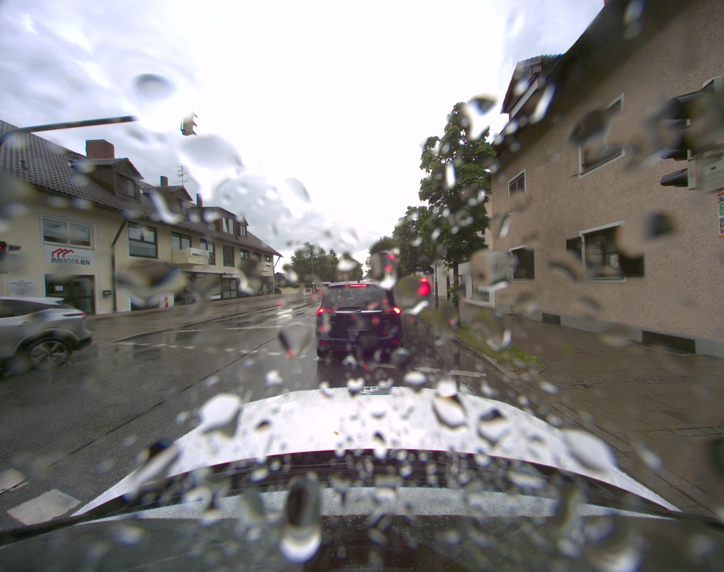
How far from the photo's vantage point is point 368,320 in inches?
201

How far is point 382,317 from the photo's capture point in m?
5.11

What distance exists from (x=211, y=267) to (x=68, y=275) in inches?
463

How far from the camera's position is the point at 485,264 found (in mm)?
14704

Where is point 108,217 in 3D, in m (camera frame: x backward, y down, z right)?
(-15.47, -3.74, -14.78)

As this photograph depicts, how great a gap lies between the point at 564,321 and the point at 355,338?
23.6 feet

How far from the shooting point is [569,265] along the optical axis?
315 inches

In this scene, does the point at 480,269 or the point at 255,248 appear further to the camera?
the point at 255,248

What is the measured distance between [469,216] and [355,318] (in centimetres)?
434

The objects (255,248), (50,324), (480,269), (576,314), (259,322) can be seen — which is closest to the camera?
(50,324)

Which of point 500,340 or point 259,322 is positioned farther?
point 259,322

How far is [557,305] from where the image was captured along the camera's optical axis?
8762 millimetres

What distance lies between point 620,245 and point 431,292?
77.8 ft

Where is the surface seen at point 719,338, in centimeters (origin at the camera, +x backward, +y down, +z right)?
(-460, 90, 599)

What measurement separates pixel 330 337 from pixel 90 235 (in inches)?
684

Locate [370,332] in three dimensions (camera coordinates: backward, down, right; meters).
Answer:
(-5.11, 0.89, 0.06)

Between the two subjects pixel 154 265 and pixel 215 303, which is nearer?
pixel 154 265

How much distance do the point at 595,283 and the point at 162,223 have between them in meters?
23.3

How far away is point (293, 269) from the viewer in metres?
57.7

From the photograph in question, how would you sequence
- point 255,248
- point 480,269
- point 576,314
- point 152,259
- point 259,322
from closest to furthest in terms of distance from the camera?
point 576,314, point 259,322, point 480,269, point 152,259, point 255,248

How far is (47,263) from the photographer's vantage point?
12.5m

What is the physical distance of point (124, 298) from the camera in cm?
1622

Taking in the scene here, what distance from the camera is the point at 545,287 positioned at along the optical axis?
9353 mm
